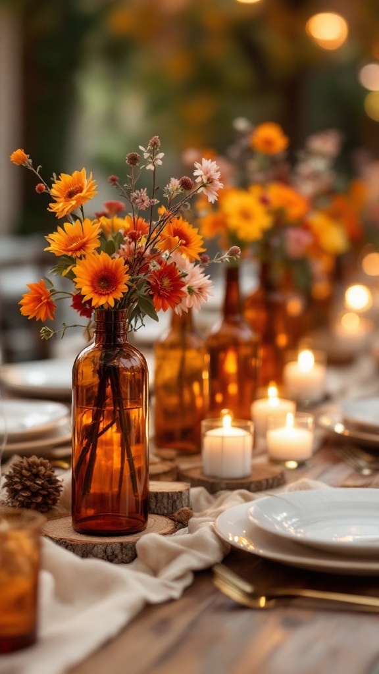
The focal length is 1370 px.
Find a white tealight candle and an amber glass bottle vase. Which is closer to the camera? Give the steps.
White tealight candle: pixel (227, 451), depth ~ 155.8 cm
Amber glass bottle vase: pixel (110, 432), depth ~ 132.0 cm
Depths: 132.0 < 155.8
Answer: amber glass bottle vase
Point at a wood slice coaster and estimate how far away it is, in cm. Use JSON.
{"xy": [104, 543], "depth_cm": 129.1}
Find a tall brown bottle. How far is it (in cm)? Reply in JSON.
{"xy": [233, 355], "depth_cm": 181.0}
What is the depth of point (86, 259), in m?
1.285
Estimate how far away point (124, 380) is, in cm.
132.7
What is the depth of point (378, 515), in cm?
134.9
